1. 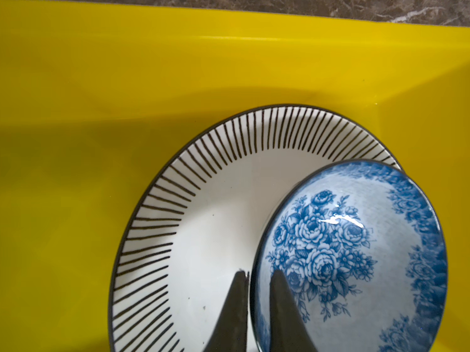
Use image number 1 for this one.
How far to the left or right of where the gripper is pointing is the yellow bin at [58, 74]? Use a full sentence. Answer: Taken left-right from the claw, the yellow bin at [58, 74] is located 85 mm left.
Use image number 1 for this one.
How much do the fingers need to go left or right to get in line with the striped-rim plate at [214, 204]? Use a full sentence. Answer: For the fingers to line up with the striped-rim plate at [214, 204], the hand should shift 28 mm left.
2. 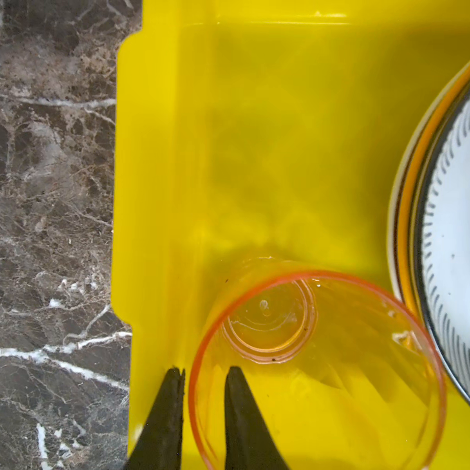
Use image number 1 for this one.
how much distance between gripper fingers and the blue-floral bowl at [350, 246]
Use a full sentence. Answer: Distance from the claw tips to the blue-floral bowl at [350, 246] is estimated at 84 mm.
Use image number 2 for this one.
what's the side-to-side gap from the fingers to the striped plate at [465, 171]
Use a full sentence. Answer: The side offset from the fingertips to the striped plate at [465, 171] works out to 132 mm right.
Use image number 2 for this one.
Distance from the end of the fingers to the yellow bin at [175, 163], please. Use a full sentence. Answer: From the end effector fingertips to the yellow bin at [175, 163] it is 74 mm.
